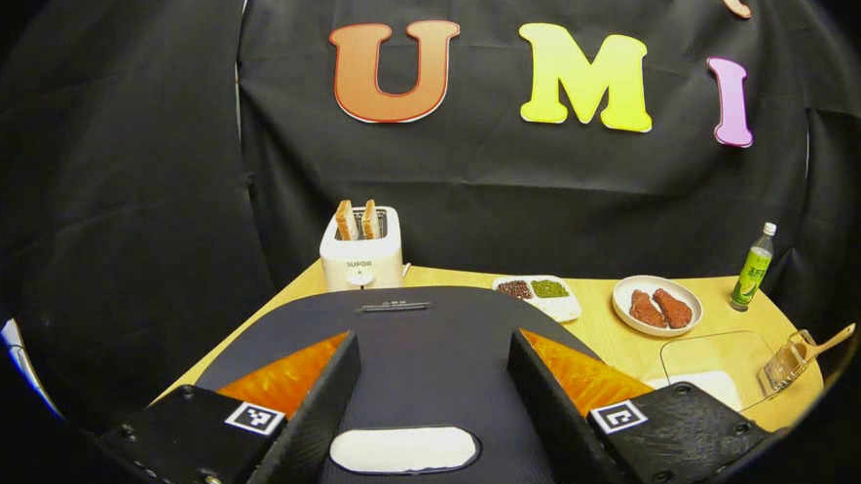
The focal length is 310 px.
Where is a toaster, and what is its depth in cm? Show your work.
Pixel: (360, 261)
Endpoints: (319, 251), (400, 246)
Apparent span = √((400 − 319)² + (251 − 246)²) = 81 px
Actual span ≈ 12.1 cm
Distance = focal length × actual span ÷ apparent span = 310 × 12.1 ÷ 81 = 46.3 cm
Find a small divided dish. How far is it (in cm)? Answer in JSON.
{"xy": [564, 308], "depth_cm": 49.7}
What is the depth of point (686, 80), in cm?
53.7
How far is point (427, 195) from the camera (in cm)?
70.5
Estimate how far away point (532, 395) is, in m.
0.11
